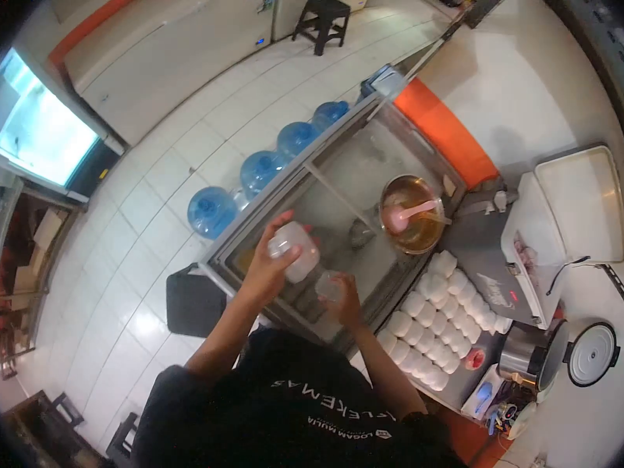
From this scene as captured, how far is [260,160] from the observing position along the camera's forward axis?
1.092m

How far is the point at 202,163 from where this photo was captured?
146.4 centimetres

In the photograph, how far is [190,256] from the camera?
134.8 cm

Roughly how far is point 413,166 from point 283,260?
84.5 cm

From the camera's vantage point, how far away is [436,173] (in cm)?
85.9

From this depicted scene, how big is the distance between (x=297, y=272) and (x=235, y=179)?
1290 millimetres

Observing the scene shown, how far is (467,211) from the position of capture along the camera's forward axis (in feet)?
2.353

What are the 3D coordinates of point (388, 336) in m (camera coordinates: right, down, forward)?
(0.248, 0.338, 0.705)

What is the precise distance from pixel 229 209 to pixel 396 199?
92.9 centimetres

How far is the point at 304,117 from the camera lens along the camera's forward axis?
5.423ft

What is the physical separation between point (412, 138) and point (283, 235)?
2.503 ft

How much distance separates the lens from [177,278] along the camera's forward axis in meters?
0.936

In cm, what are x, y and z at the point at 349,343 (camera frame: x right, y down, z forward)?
(12.2, 36.5, 73.0)

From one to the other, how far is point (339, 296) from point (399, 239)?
30.6 cm

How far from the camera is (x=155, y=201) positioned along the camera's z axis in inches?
54.25

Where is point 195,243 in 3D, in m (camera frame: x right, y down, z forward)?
(-0.725, 0.061, 1.354)

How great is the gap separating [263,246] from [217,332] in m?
0.167

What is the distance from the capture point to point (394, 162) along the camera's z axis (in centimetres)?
96.3
